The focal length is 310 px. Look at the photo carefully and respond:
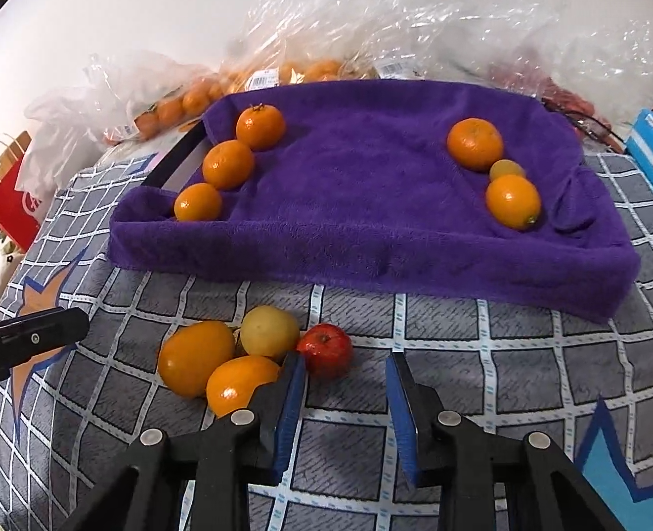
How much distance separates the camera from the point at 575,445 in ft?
0.274

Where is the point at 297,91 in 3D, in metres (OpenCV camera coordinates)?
(-0.031, -0.176, 0.272)

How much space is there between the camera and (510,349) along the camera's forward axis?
4.76 inches

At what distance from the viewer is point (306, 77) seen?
0.301 meters

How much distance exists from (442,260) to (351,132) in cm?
16.8

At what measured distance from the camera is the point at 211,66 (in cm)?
39.8

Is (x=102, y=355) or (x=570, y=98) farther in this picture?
(x=570, y=98)

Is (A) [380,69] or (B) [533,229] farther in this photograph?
(A) [380,69]

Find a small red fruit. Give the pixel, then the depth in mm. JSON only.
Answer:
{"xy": [326, 350], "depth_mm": 116}

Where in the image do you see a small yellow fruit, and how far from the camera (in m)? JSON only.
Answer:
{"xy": [506, 171], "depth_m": 0.165}

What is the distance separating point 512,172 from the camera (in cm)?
16.3

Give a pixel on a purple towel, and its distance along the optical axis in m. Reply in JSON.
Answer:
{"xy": [368, 204], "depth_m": 0.189}

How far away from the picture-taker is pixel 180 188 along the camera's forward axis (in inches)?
9.25

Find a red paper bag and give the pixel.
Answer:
(12, 194)

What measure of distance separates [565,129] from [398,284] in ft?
0.674

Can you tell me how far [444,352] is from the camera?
0.422ft

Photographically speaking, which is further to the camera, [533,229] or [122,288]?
[122,288]

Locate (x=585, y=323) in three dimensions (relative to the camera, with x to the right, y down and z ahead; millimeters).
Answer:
(135, 29, 115)

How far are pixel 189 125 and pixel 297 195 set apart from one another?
10.13 inches

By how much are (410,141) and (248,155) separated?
0.408 feet

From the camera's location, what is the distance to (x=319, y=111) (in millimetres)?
273
